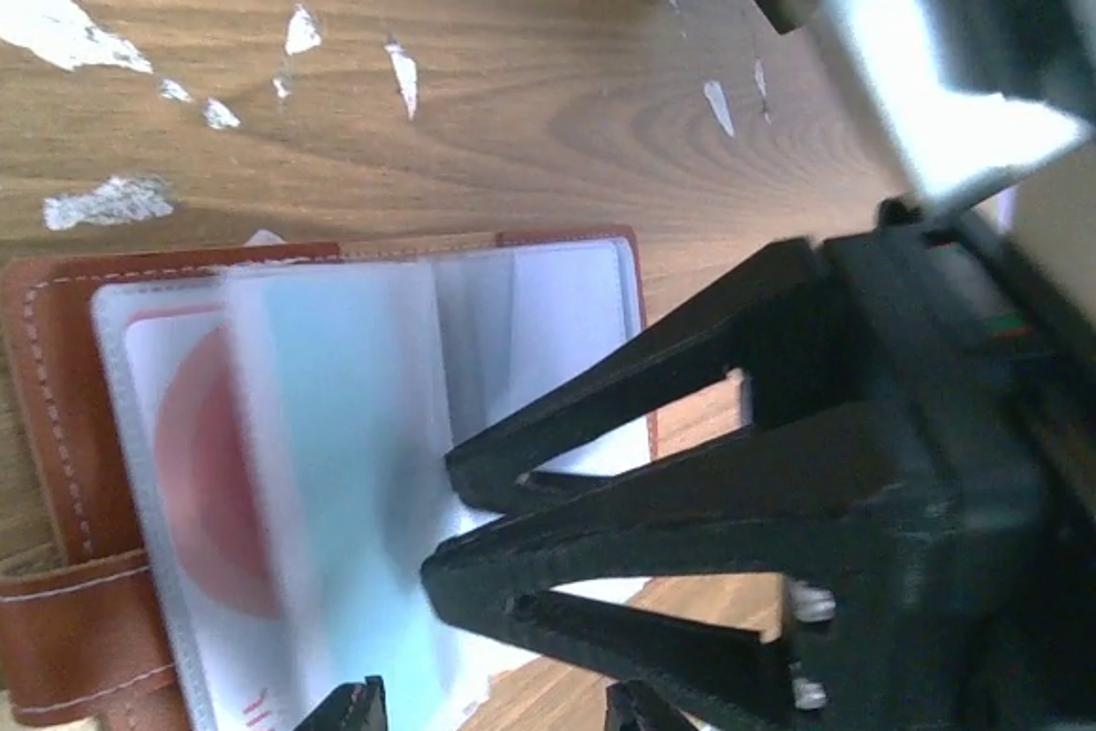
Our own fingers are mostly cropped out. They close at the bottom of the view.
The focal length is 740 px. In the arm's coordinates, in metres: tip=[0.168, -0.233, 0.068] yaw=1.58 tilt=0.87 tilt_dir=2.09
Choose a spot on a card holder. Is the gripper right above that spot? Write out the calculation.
Card holder: pixel (82, 633)
Going straight down, the gripper lands at: (311, 656)
Offset right in the picture ≈ -0.034 m
Offset up in the picture ≈ 0.010 m
Picture right, in the arm's axes = (cos(yaw), sin(yaw)) = (cos(1.58), sin(1.58)) = (-0.009, 1.000)
Picture up, in the arm's axes = (-sin(yaw), cos(yaw)) = (-1.000, -0.009)
Move = offset right * picture right + offset up * picture up = -0.034 * (-0.009, 1.000) + 0.010 * (-1.000, -0.009) = (-0.010, -0.034) m
New position = tip + move = (0.168, -0.233) + (-0.010, -0.034) = (0.158, -0.267) m
Distance to move = sqrt((-0.010)^2 + (-0.034)^2) = 0.035 m
Lined up (within 0.02 m)? 0.035 >= 0.02, so no
